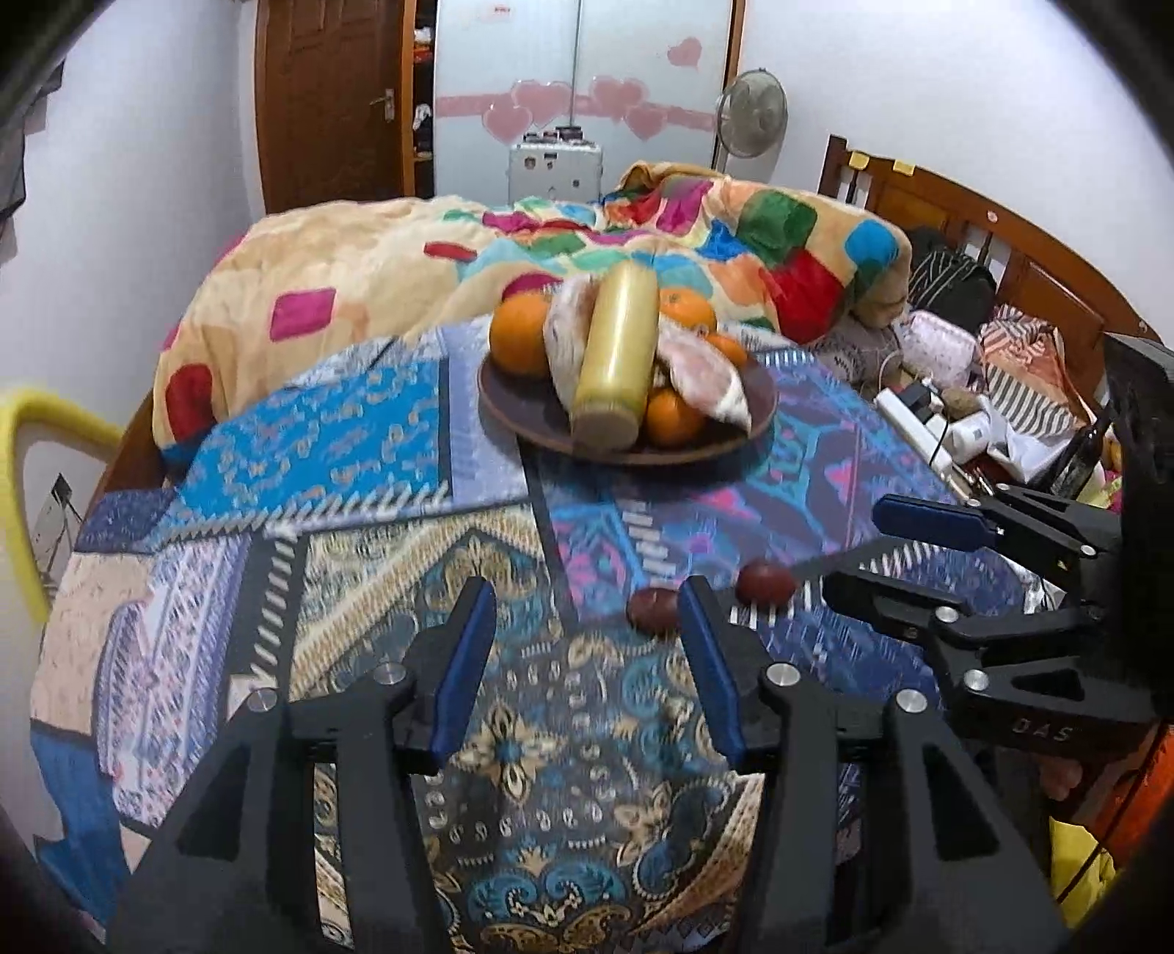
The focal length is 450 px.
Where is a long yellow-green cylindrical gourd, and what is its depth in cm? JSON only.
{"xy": [609, 405], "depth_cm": 20.6}
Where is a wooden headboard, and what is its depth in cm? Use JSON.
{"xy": [894, 197], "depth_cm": 102.7}
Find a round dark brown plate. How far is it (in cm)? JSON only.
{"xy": [527, 405], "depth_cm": 27.2}
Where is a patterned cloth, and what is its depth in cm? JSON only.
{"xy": [588, 820], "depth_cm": 11.5}
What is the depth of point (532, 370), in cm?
27.5
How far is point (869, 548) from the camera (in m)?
0.207
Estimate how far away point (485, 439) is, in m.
0.259
